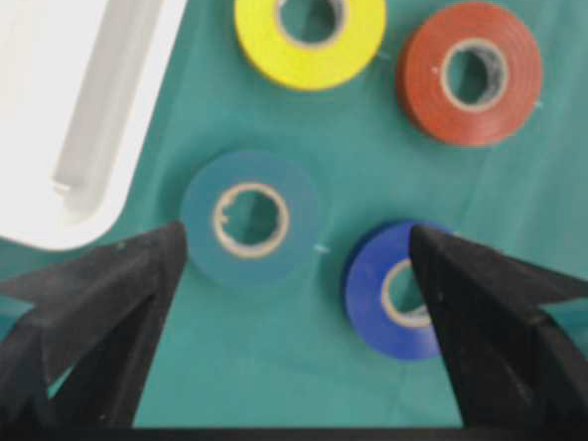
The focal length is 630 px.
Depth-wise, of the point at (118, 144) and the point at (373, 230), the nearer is the point at (118, 144).
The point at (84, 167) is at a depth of thirty-three centimetres.
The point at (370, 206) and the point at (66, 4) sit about nineteen centimetres from each other.
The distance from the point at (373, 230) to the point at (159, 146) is twelve centimetres.
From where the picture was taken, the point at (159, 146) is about thirty-three centimetres away.
